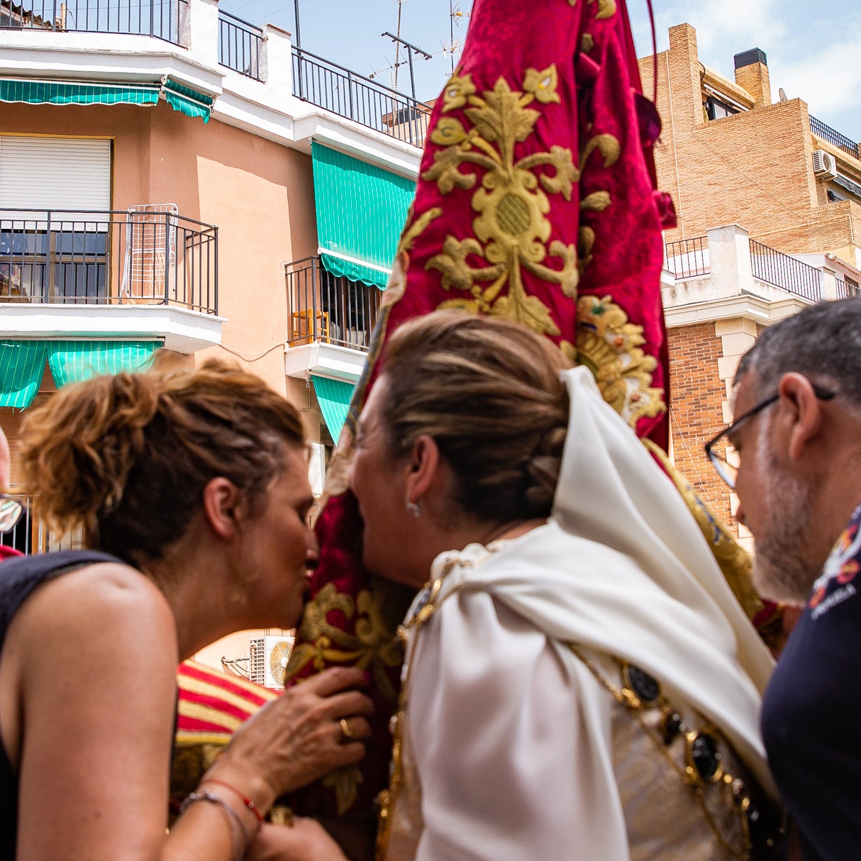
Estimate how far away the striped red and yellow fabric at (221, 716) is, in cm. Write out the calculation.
Edge pixels: (275, 689), (172, 806)
Actual span ≈ 27.8 cm
Span in pixels = √((275 - 172)² + (806 - 689)²) = 156 px
Focal length ≈ 1320 px
Depth = focal length · actual span / span in pixels = 1320 · 27.8 / 156 = 235.2 cm
